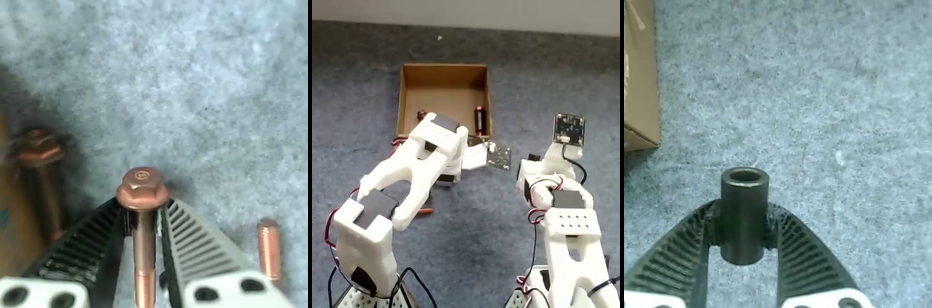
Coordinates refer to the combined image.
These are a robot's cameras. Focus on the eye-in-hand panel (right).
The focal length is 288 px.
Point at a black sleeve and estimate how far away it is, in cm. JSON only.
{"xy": [744, 205], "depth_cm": 10.4}
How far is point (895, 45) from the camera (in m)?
0.20
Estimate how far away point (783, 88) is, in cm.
19.7
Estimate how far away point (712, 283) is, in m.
0.17
